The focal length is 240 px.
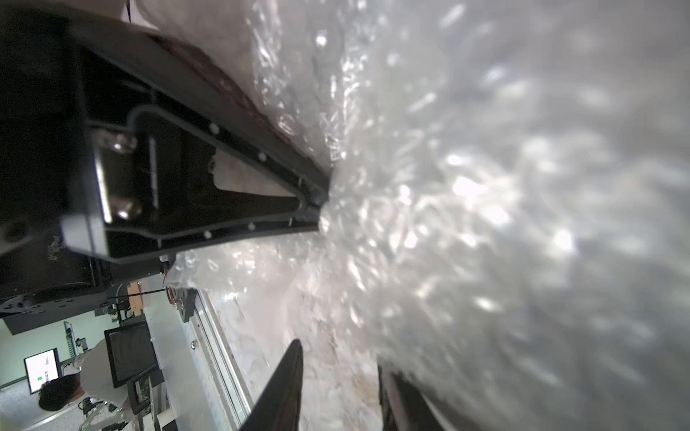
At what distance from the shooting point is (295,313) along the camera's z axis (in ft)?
0.47

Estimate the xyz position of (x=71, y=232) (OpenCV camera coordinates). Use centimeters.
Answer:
(-8.6, 0.5, 7.8)

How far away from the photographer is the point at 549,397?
0.06m

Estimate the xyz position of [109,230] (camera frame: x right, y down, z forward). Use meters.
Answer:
(-0.071, 0.005, 0.074)

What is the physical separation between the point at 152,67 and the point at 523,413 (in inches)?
5.14

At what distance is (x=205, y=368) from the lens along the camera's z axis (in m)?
0.29

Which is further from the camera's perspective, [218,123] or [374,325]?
[374,325]

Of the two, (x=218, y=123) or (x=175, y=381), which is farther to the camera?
(x=175, y=381)

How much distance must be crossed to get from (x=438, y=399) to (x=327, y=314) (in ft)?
0.18

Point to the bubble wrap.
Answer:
(486, 193)

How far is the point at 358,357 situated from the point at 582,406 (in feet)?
0.25

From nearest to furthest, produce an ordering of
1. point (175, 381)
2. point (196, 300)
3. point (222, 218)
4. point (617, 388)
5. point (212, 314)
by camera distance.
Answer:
point (617, 388) < point (222, 218) < point (212, 314) < point (196, 300) < point (175, 381)

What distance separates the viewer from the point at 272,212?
0.09 m

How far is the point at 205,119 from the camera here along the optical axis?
73 mm

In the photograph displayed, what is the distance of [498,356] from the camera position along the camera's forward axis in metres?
0.07

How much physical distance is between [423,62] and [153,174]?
0.09m

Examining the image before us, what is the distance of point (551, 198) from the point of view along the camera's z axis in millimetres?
55

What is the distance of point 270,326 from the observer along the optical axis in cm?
16.8
